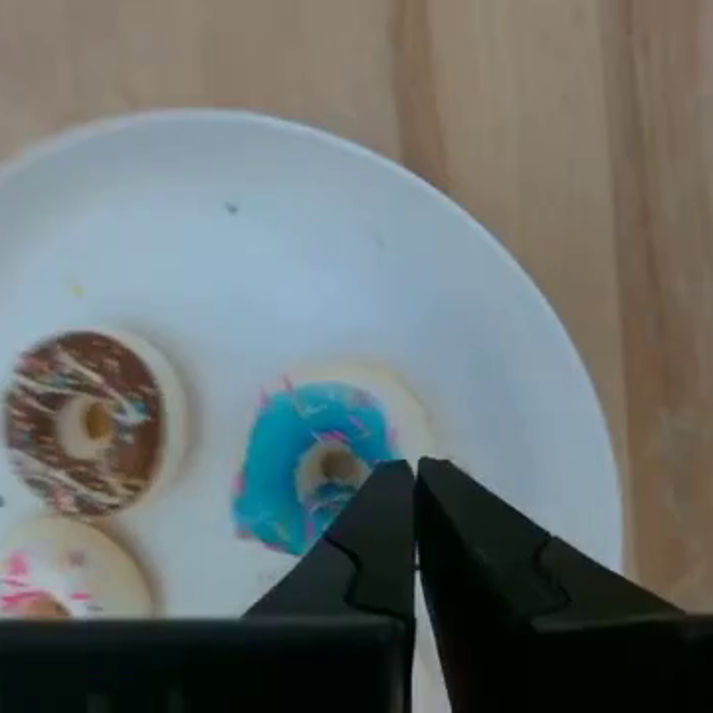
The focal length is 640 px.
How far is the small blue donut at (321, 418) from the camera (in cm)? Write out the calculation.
Actual size ≈ 4.2 cm
Opposite edges: (235, 522), (366, 392)
Size in the image = √((366 − 235)² + (522 − 392)²) = 185 px
Depth = focal length × actual size / size in the image = 640 × 4.2 / 185 = 14.5 cm
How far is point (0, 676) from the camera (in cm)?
3.6
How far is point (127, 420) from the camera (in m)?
0.153
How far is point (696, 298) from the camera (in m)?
0.149
